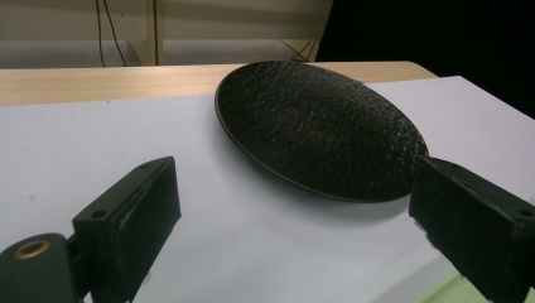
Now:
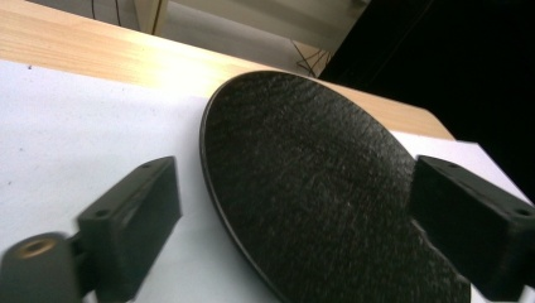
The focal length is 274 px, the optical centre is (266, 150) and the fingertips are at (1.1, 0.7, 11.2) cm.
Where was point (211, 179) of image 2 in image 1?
[229, 131]
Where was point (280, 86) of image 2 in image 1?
[264, 71]
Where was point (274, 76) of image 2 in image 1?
[257, 66]
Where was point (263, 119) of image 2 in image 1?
[256, 95]
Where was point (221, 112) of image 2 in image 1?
[226, 96]
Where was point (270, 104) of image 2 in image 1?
[259, 85]
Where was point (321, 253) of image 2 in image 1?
[312, 163]
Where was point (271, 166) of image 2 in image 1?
[268, 122]
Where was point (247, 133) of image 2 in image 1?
[247, 106]
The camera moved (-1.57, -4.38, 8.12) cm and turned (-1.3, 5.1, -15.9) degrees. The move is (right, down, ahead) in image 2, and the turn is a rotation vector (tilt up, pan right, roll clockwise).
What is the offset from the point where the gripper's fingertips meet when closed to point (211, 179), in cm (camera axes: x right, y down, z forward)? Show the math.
In image 1: (229, 131)
Lens distortion: small
Corrected for the turn = (229, 131) rotated by (1.3, -5.1, 15.9) degrees = (212, 111)
Parallax in y = 111 - 179 = -68 px
Pixels from centre = 111 - 150 = -39 px
Depth = (focal length * move down - pixels from centre * move ahead) / parallax = (274 * (-4.38) - (-39) * 8.12) / (-68) = (-1200.12 - (-316.68)) / (-68) = -883.44 / (-68) = 13.0 cm
Right of the camera = (x - centre x) * depth / focal length = (211 - 266) * 13.0 / 274 = -2.6 cm
Down from the camera = (y - centre y) * depth / focal length = (179 - 150) * 13.0 / 274 = 1.4 cm
Offset = (right, down, depth) - fingertips = (-2.6, 1.4, 13.0) - (1.1, 0.7, 11.2) = (-3.7, 0.7, 1.8) cm
Would closing now pinch that exact spot? maybe
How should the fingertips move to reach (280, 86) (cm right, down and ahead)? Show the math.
In image 1: (264, 71)
Lens distortion: small
Corrected for the turn = (264, 71) rotated by (1.3, -5.1, 15.9) degrees = (263, 63)
Parallax in y = 63 - 86 = -23 px
Pixels from centre = 63 - 150 = -87 px
Depth = (focal length * move down - pixels from centre * move ahead) / parallax = (274 * (-4.38) - (-87) * 8.12) / (-23) = (-1200.12 - (-706.44)) / (-23) = -493.68 / (-23) = 21.5 cm
Right of the camera = (x - centre x) * depth / focal length = (280 - 266) * 21.5 / 274 = 1.1 cm
Down from the camera = (y - centre y) * depth / focal length = (86 - 150) * 21.5 / 274 = -5.0 cm
Offset = (right, down, depth) - fingertips = (1.1, -5.0, 21.5) - (1.1, 0.7, 11.2) = (0.0, -5.7, 10.3) cm
Would closing now pinch that exact spot? no
